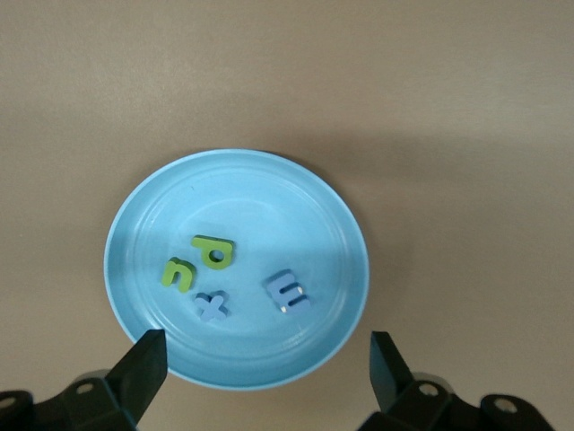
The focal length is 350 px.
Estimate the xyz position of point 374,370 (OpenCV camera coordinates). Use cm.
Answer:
(3.5, 6.2, 14.2)

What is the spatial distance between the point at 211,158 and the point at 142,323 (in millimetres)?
148

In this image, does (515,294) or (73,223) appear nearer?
(73,223)

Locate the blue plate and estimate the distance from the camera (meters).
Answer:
[270, 193], 0.267 meters

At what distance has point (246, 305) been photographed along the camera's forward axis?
29.4 cm

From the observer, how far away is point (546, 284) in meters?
0.303

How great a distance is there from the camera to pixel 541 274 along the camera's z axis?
300 mm

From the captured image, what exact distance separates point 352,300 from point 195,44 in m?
0.223

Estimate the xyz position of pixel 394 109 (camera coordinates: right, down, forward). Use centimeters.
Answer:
(7.8, -8.2, 25.8)

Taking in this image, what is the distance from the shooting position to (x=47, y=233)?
0.276 metres

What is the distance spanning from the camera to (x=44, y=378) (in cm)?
31.4

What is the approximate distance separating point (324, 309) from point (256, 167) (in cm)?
13.0

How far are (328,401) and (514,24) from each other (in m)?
0.346

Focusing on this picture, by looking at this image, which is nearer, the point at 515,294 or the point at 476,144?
the point at 476,144

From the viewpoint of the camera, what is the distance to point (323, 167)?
269mm

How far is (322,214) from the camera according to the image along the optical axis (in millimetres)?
268

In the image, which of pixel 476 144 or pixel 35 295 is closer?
pixel 476 144

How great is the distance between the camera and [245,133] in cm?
26.0
